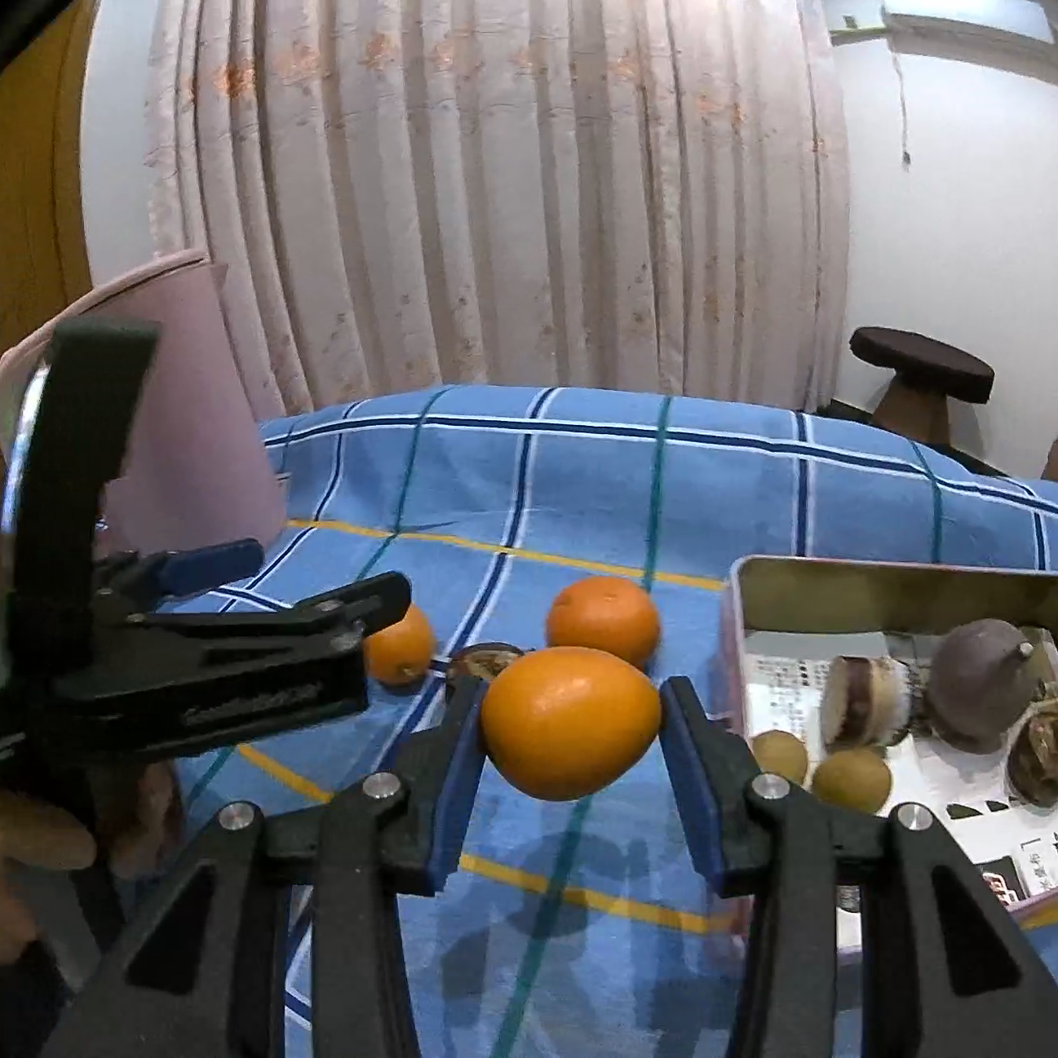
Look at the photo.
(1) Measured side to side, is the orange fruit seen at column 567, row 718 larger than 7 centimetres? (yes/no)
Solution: no
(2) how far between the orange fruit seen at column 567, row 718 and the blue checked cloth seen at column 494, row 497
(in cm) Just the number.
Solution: 20.8
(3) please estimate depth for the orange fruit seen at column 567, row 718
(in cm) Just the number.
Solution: 9.6
